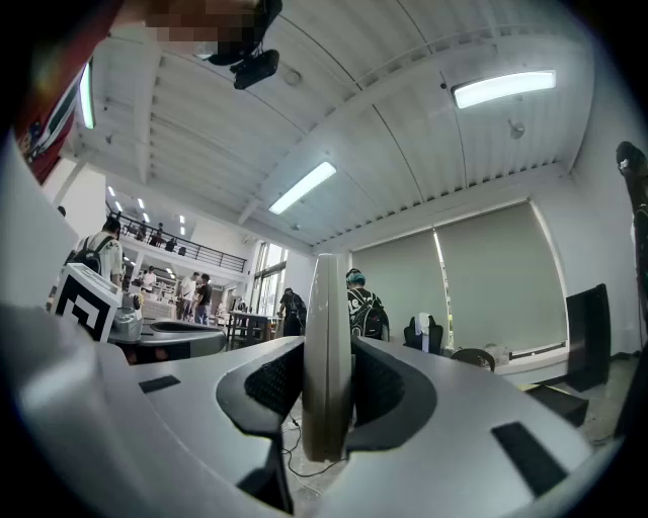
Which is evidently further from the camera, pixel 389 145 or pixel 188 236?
pixel 188 236

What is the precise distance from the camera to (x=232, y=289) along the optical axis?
5.40 metres

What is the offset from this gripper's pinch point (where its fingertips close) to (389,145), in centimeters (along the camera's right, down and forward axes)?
(83.0, -152.3, 148.6)

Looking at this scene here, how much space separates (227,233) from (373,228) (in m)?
5.74

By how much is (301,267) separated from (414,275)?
9.471 feet

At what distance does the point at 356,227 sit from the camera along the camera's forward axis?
337.2cm

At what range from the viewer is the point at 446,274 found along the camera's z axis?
2079 millimetres

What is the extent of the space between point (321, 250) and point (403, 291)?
2256mm

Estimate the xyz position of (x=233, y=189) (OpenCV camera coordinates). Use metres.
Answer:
(-1.660, -1.318, 2.446)

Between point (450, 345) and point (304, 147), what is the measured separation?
3.44 m

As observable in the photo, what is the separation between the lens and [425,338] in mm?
1763

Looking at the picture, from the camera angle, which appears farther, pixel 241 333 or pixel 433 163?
pixel 241 333

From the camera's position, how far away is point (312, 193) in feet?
8.29

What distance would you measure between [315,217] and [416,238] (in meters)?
2.02

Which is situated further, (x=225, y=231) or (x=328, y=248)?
(x=225, y=231)

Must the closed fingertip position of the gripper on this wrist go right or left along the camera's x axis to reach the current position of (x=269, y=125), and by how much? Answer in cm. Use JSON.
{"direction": "left", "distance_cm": 64.5}

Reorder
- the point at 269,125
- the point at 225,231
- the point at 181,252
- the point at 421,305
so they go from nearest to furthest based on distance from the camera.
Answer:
the point at 269,125, the point at 421,305, the point at 181,252, the point at 225,231

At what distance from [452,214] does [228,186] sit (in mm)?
3892

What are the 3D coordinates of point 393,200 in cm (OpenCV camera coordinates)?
(122.6, -107.5, 249.6)

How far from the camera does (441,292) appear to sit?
2052 mm

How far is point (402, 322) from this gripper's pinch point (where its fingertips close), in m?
2.75

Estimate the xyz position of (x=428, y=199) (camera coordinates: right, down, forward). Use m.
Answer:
(1.862, -1.099, 2.333)

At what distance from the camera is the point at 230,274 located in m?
5.58

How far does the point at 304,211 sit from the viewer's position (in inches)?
118.33

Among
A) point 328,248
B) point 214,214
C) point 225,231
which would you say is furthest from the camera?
point 225,231

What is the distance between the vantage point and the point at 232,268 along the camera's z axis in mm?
5828

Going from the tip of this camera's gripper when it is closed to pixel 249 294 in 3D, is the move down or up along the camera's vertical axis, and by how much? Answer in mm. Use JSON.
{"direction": "down", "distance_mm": 1104}
